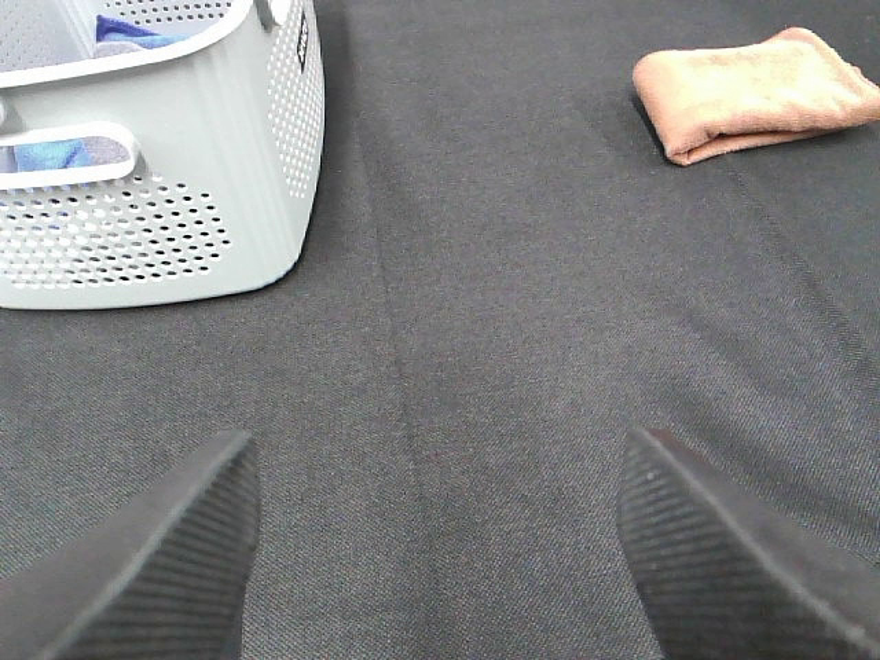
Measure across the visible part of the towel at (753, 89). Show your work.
Actual span ≈ 16.6 cm
Endpoints: (648, 114), (854, 67)
Span in pixels = √((854 - 648)² + (114 - 67)²) = 211 px
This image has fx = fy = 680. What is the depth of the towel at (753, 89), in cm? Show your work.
Distance = focal length · actual span / span in pixels = 680 · 16.6 / 211 = 53.5 cm
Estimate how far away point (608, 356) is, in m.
0.422
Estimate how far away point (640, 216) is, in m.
0.499
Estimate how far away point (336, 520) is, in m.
0.360
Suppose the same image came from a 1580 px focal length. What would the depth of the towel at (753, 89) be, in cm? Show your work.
Distance = focal length · actual span / span in pixels = 1580 · 16.6 / 211 = 124.3 cm
